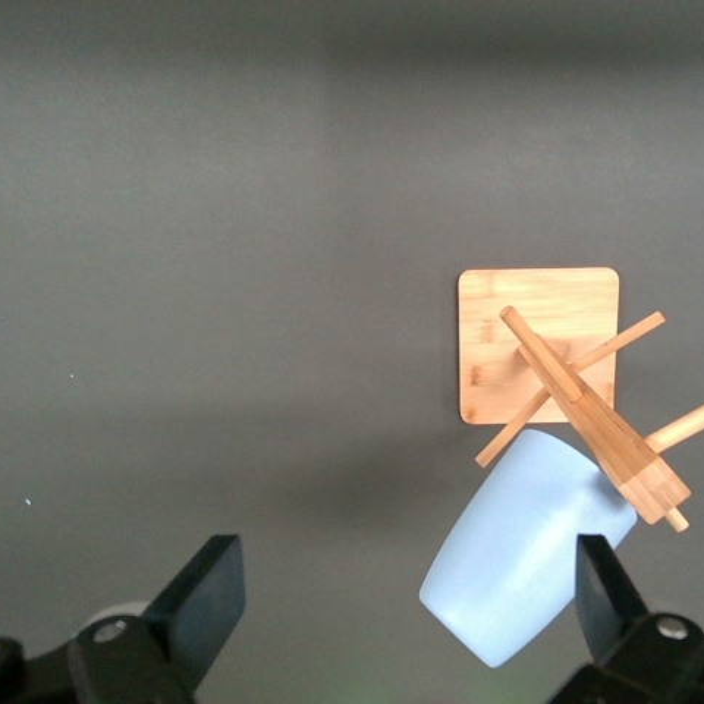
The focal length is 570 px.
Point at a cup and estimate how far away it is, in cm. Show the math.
Position in the image: (500, 575)
Edge pixels: (450, 630), (592, 462)
Apparent size = √((592 - 450)² + (630 - 462)²) = 220 px
Physical size ≈ 10.8 cm
Distance from the camera = focal length · physical size / apparent size = 570 · 10.8 / 220 = 28.0 cm
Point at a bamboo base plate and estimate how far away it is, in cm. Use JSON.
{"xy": [569, 304], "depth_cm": 57.1}
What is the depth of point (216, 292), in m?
0.576
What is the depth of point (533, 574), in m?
0.272
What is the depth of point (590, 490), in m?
0.277
